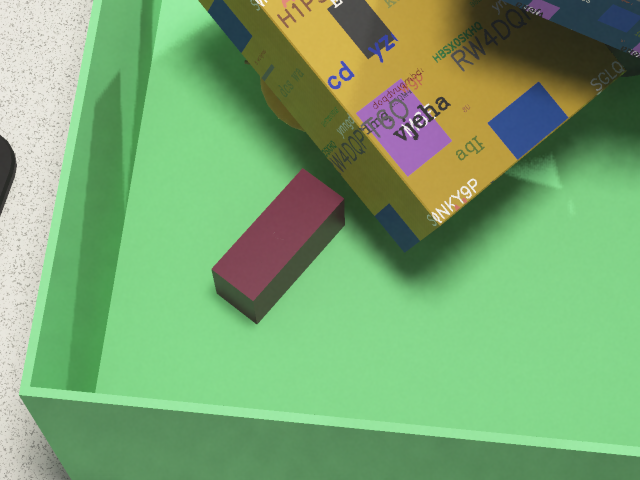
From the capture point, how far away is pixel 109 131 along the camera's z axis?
0.976 metres

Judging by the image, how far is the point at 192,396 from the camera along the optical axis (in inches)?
39.51

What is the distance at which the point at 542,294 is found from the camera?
40.33 inches

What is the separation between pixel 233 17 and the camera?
3.164 ft

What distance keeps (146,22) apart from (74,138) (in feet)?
0.647

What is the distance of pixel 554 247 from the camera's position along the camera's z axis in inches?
40.82

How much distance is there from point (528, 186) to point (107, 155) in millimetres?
271

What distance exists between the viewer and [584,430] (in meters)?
0.990

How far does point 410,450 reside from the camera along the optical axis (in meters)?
0.846

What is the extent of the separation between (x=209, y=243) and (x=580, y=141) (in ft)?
0.814

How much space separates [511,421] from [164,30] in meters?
0.351

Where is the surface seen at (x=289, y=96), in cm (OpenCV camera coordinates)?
(-1.8, -8.5, 97.2)

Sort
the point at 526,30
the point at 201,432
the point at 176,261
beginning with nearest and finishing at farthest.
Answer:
the point at 201,432 < the point at 526,30 < the point at 176,261

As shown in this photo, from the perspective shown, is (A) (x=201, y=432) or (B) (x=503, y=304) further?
(B) (x=503, y=304)

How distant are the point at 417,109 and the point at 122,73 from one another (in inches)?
7.35

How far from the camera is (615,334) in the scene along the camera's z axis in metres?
1.013

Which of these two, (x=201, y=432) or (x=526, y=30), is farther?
(x=526, y=30)

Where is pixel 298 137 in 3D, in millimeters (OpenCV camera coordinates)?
(-14, -67, 1071)

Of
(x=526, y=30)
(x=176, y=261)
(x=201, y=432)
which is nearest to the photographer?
(x=201, y=432)

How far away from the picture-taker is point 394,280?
103.0cm

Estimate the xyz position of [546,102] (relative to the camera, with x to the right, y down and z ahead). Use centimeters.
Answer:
(13.3, -8.1, 96.6)

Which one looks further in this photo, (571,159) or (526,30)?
(571,159)

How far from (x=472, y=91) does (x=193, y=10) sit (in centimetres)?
24.4
